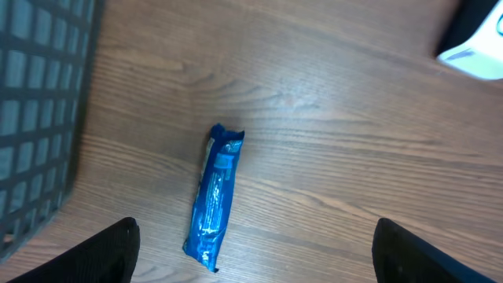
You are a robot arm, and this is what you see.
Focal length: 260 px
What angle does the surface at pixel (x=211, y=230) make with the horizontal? 7 degrees
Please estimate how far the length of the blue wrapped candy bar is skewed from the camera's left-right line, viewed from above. 77 degrees
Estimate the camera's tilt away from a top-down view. 9 degrees
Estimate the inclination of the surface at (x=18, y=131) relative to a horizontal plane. 84 degrees
